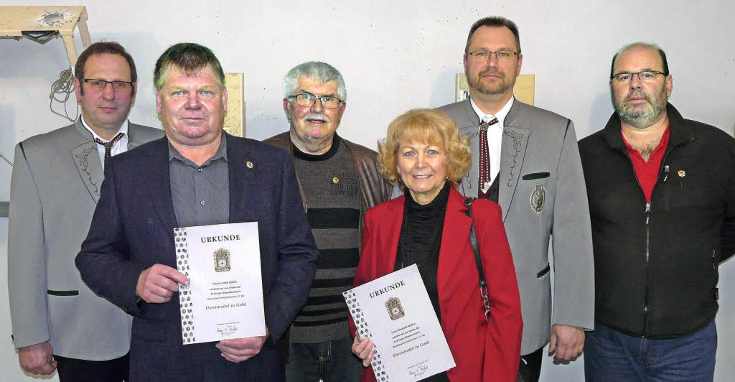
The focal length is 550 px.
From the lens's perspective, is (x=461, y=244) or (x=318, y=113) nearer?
(x=461, y=244)

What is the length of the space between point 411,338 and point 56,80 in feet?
9.74

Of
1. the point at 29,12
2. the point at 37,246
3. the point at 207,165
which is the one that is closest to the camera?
the point at 207,165

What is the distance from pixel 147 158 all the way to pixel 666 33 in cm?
347

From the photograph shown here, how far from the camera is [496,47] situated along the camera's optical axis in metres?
2.83

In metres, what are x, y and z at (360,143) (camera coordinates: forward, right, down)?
(3.73, -0.05, -0.32)

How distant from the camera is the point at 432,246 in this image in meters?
2.21

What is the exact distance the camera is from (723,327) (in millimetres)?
3857

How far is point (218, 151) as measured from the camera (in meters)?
2.11

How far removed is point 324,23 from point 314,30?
0.09 metres

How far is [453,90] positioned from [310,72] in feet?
4.18

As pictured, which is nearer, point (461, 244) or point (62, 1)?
point (461, 244)

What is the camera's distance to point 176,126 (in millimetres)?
2027

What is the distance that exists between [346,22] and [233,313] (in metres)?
2.31

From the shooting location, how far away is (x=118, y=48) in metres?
2.92

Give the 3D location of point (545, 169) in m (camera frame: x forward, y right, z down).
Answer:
(2.74, 0.89, -0.11)

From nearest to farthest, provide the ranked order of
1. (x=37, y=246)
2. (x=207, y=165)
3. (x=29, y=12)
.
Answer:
1. (x=207, y=165)
2. (x=37, y=246)
3. (x=29, y=12)

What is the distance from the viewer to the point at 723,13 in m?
3.74

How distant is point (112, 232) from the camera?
6.56 ft

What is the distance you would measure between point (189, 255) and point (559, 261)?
1.84 m

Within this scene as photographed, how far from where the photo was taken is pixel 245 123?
3619 mm

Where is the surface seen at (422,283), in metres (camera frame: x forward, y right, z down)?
(2.08, 0.21, 0.35)
